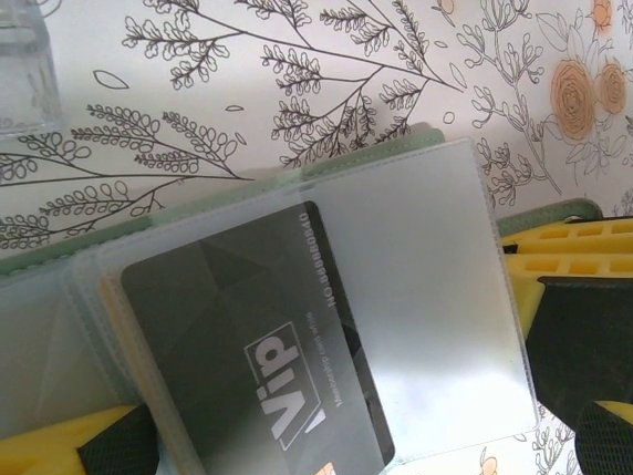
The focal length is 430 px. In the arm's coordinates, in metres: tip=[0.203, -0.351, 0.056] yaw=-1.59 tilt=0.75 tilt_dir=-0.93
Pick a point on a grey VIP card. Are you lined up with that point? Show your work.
Grey VIP card: at (241, 309)
Spot straight below the gripper: (311, 396)
Error right in the picture ≈ -0.019 m
Error up in the picture ≈ 0.025 m
Picture right, in the arm's axes = (cos(yaw), sin(yaw)) = (cos(-1.59), sin(-1.59)) = (-0.019, -1.000)
Picture up, in the arm's axes = (-sin(yaw), cos(yaw)) = (1.000, -0.019)
Move = error right × picture right + error up × picture up = -0.019 × (-0.019, -1.000) + 0.025 × (1.000, -0.019) = (0.025, 0.019) m
New position = tip + move = (0.203, -0.351) + (0.025, 0.019) = (0.228, -0.332) m
Length of the move = √(0.025² + 0.019²) = 0.031 m
Lined up (within 0.02 m)? 0.031 ≥ 0.02, so no
